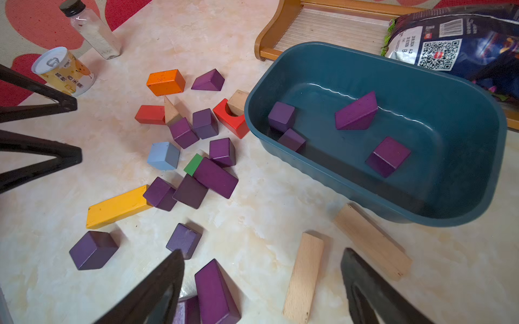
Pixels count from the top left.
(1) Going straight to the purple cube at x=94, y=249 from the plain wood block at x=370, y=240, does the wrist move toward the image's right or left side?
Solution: Left
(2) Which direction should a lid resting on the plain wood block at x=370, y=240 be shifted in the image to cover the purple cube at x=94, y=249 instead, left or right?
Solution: Left
